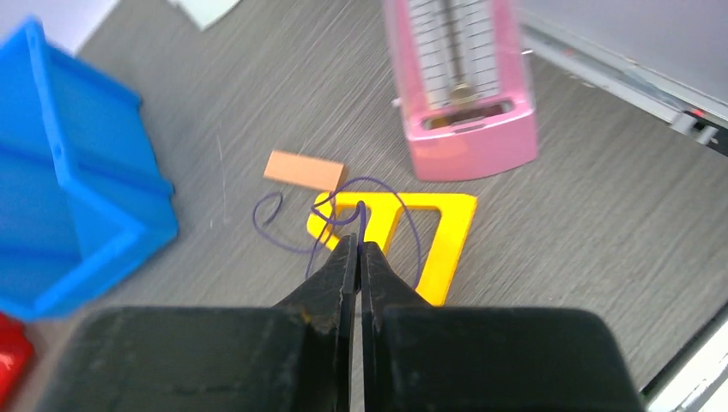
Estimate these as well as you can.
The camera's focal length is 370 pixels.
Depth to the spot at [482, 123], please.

Approximately 22.9 centimeters.

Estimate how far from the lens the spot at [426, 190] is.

Approximately 29.8 centimeters.

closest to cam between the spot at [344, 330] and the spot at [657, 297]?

The spot at [344, 330].

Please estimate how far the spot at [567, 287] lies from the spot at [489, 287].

Approximately 5.0 centimeters.

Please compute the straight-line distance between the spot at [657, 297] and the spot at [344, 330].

Approximately 25.3 centimeters.

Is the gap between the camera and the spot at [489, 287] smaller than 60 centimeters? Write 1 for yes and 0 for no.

1

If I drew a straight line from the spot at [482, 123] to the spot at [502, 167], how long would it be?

Approximately 6.0 centimeters.

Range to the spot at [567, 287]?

Approximately 25.1 centimeters.

